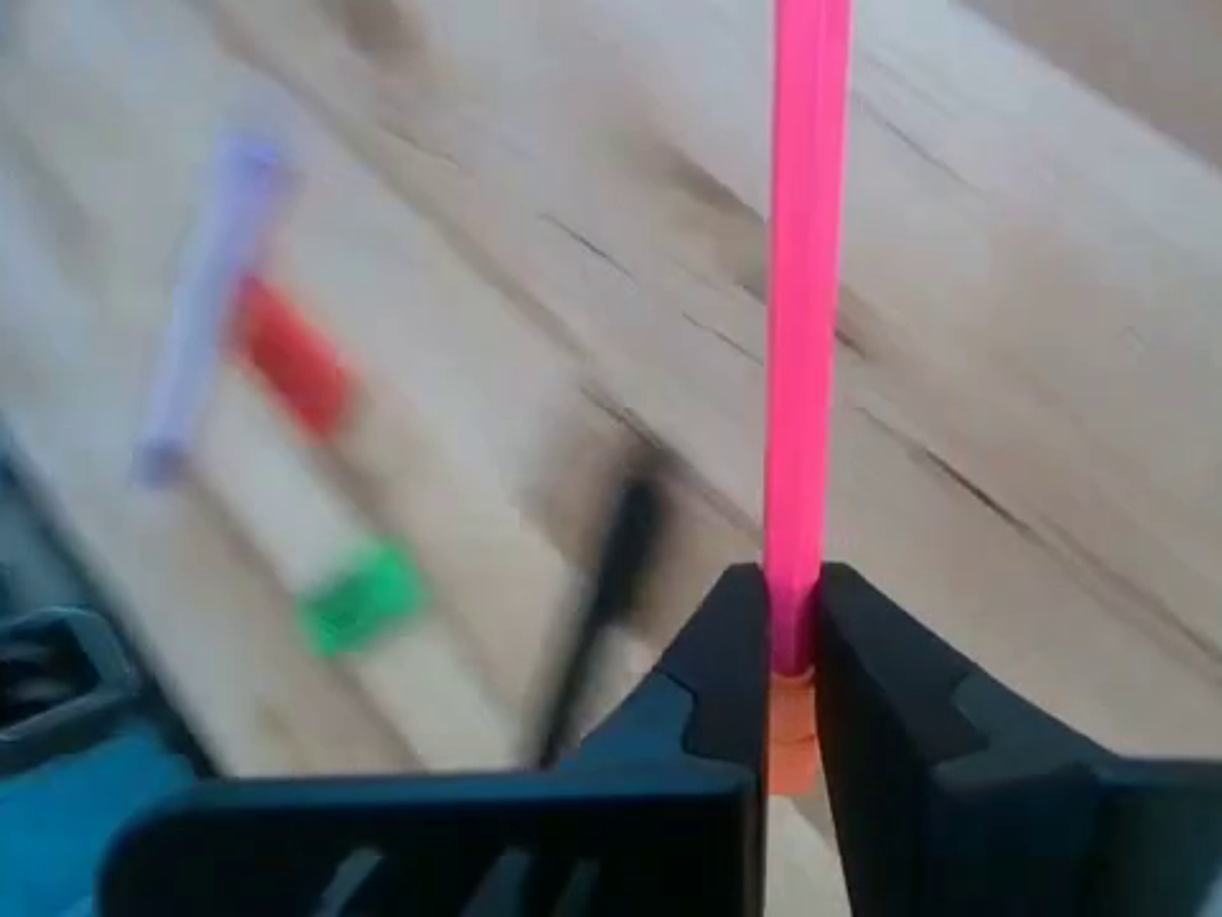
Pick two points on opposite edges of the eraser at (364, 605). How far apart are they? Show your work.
Actual span ≈ 2.0 cm
Edge pixels: (342, 574), (383, 630)
Span in the image = sqrt((383 - 342)^2 + (630 - 574)^2) = 69 px
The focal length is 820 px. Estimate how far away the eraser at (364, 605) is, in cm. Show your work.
Depth = focal length * actual span / span in the image = 820 * 2.0 / 69 = 23.8 cm
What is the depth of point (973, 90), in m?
0.127
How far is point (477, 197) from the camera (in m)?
0.183
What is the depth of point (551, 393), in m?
0.181
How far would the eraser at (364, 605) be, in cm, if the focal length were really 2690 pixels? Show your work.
Depth = focal length * actual span / span in the image = 2690 * 2.0 / 69 = 78.0 cm
